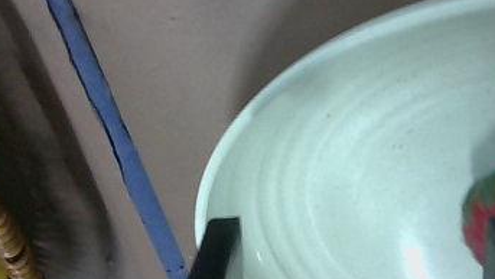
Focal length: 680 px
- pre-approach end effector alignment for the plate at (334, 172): Left by 0.7 cm, then up by 0.5 cm
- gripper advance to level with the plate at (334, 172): 4.1 cm
